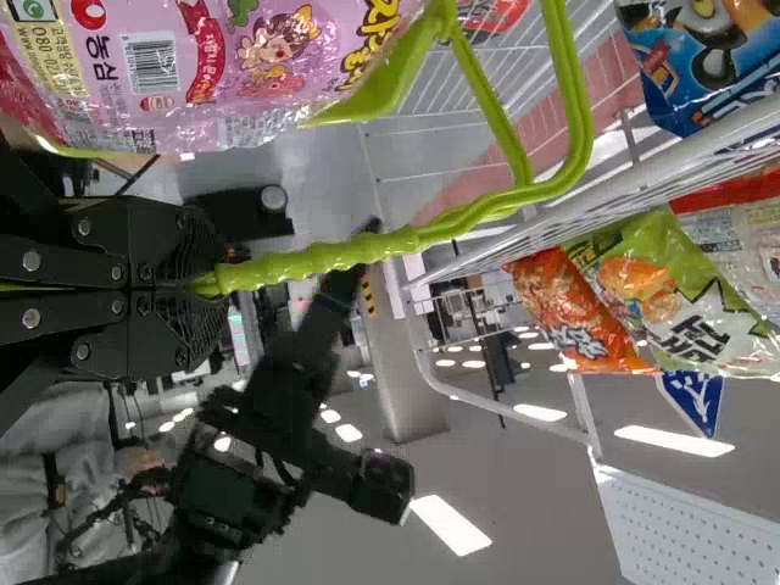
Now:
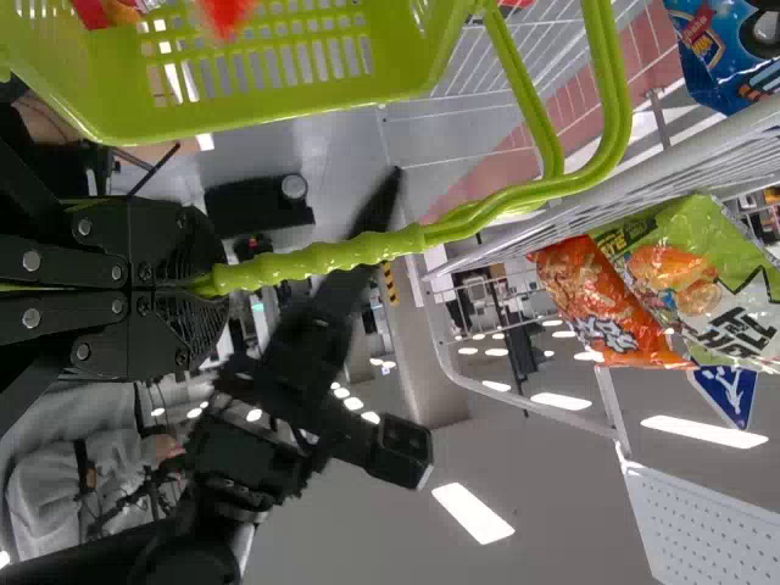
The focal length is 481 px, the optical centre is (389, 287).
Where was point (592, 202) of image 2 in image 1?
[564, 216]
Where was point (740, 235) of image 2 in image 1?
[697, 248]
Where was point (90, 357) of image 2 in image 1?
on the gripper
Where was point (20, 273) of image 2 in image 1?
on the gripper
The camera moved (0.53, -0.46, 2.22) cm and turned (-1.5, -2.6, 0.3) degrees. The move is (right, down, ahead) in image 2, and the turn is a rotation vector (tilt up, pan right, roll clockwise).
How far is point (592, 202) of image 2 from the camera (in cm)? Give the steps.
Same point in image 1: (564, 216)
Lens distortion: small
Without the rotation = (564, 216) rotated by (1.5, 2.6, -0.3) degrees = (590, 201)
Parallax in x = 590 - 592 = -2 px, too small to triangulate
Depth by eye ≈ 40.7 cm
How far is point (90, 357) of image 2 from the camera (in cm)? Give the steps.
Same point in image 1: it moves with the camera, so can't triangulate
Depth by eye ≈ 13.6 cm
